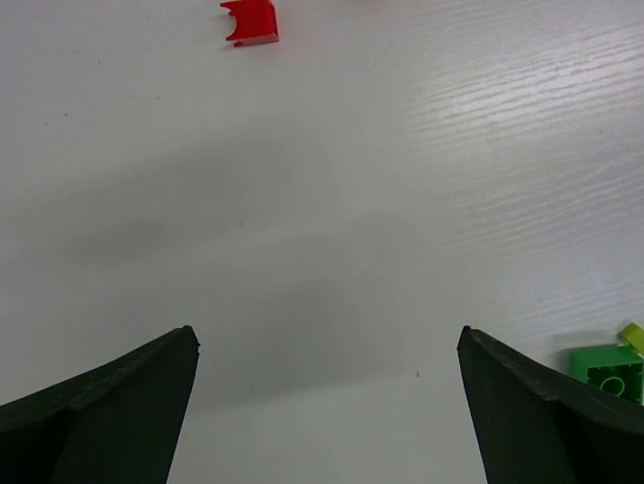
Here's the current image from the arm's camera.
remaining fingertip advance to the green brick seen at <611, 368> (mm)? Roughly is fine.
The green brick seen at <611, 368>: 39 mm.
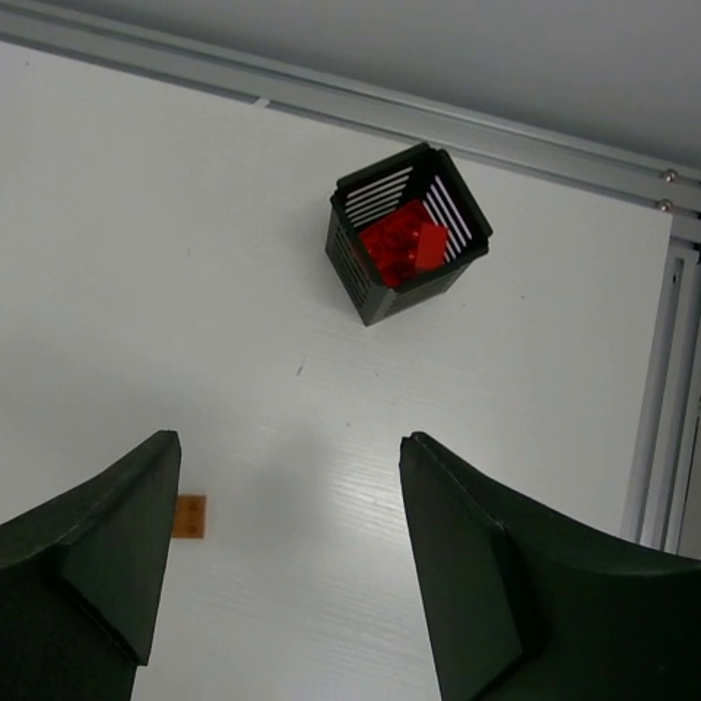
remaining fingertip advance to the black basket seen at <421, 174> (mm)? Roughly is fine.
The black basket seen at <421, 174>: 281 mm.
